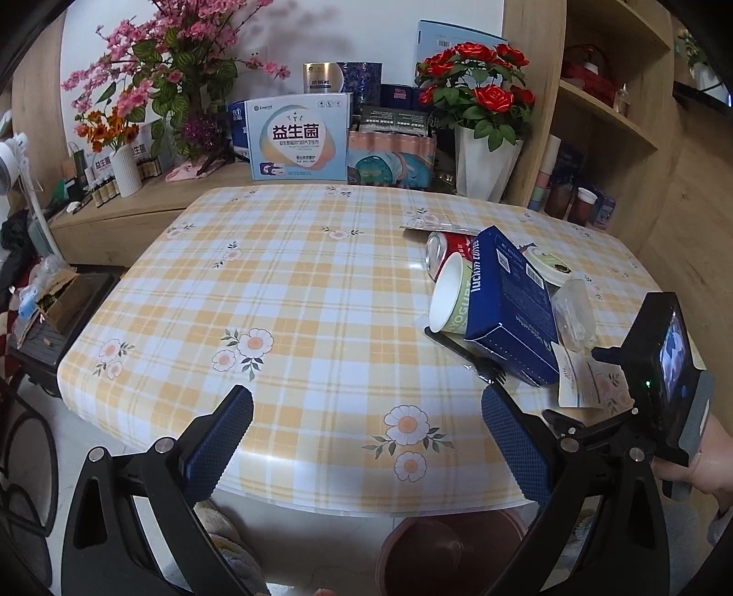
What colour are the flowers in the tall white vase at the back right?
The flowers in that vase are red.
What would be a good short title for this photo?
Gripper facing a cluttered checked table
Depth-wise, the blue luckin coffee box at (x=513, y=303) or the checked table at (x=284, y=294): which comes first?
The blue luckin coffee box sits closer.
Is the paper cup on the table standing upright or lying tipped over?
The paper cup is tipped over on its side.
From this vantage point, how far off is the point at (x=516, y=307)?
It's roughly 23.2 centimetres from the lens.
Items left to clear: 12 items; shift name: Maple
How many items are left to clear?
12 items
